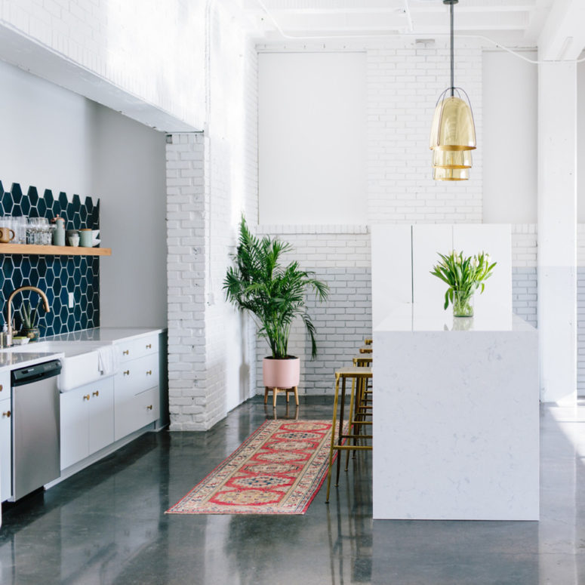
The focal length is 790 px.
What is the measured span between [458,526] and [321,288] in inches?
188

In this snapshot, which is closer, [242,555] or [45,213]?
[242,555]

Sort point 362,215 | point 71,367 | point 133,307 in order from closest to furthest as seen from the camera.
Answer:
point 71,367 → point 133,307 → point 362,215

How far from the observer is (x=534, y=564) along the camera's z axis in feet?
13.1

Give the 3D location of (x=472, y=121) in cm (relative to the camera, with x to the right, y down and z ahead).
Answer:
(123, -117, 540)

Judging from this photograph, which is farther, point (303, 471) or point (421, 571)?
point (303, 471)

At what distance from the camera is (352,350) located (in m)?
9.59

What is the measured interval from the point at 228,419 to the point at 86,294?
1876 mm

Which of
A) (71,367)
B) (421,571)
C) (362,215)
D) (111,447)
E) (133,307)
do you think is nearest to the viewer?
(421,571)

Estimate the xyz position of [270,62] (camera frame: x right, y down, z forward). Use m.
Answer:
(-0.27, -2.81, 9.66)

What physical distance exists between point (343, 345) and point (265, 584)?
5.91 m

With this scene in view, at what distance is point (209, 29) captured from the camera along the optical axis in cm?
751

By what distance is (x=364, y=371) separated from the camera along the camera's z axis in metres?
5.49

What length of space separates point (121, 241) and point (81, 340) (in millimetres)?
1654

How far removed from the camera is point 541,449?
659 centimetres

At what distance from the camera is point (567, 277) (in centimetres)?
903

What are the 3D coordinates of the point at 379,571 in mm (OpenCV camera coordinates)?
(431, 1383, 3930)

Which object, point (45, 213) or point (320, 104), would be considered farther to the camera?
point (320, 104)

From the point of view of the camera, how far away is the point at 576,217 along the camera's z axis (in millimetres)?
9219

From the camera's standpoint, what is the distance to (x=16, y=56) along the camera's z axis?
4629mm

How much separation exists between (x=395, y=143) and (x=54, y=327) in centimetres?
471

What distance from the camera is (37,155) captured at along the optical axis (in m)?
6.69

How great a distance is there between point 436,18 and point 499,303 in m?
3.32
